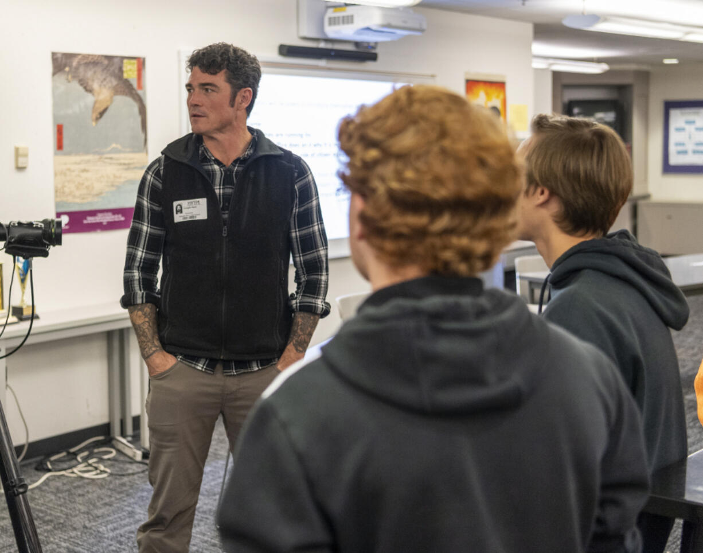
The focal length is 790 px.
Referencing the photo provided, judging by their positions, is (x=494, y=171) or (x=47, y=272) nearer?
(x=494, y=171)

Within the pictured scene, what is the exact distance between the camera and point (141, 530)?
2.11m

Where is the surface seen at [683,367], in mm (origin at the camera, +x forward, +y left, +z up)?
(5727, -2407, -659)

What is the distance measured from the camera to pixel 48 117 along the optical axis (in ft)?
12.3

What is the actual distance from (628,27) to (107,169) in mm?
3801

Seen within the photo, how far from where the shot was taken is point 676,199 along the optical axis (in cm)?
1163

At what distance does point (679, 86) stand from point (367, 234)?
477 inches

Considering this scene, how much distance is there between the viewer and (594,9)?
571cm

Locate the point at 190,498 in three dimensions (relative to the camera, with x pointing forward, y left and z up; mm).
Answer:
(2121, 434, -596)

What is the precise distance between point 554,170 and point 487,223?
1.99ft

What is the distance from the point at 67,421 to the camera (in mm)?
4004

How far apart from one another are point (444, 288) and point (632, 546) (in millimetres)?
479

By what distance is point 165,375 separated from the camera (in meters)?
2.11

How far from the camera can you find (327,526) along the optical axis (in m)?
0.78

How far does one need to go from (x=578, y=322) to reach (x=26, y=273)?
2.88 meters

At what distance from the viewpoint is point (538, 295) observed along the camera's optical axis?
561 cm

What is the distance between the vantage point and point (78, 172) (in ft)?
12.7

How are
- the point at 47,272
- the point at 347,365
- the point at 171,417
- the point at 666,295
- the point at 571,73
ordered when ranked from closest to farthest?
the point at 347,365 → the point at 666,295 → the point at 171,417 → the point at 47,272 → the point at 571,73

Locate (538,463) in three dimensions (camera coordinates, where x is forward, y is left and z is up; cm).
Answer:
(81, -19, -19)

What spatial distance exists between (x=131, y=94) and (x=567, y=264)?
323 cm

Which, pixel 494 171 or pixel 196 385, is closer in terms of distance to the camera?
pixel 494 171

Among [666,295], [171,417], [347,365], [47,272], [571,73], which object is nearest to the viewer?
[347,365]

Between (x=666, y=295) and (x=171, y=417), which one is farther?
(x=171, y=417)
